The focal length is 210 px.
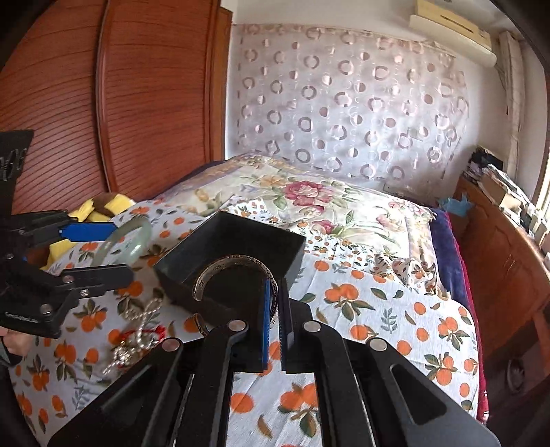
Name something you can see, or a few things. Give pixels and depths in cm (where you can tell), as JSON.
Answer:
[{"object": "open silver cuff", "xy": [233, 271]}, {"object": "box", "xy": [240, 248], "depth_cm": 29.6}]

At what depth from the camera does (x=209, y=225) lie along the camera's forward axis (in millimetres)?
272

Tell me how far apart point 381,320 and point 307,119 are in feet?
6.498

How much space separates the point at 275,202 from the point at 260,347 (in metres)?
0.955

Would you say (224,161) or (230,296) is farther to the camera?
(224,161)

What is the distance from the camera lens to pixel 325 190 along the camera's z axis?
1.145m

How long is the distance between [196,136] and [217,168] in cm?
25.5

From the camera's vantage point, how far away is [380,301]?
0.241 metres

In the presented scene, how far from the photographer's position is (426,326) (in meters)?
0.203

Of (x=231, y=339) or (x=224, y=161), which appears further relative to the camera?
(x=224, y=161)

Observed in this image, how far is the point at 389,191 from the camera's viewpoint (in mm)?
1825

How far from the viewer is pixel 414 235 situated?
867mm

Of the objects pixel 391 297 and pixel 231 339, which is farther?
pixel 391 297

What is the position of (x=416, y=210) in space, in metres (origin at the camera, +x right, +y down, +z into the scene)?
(0.855, -0.129, 1.061)

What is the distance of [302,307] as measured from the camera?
0.095 metres

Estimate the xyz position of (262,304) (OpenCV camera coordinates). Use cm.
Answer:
(-0.5, 3.3, 9.3)

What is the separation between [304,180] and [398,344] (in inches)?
44.71

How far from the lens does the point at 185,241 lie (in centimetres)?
23.5
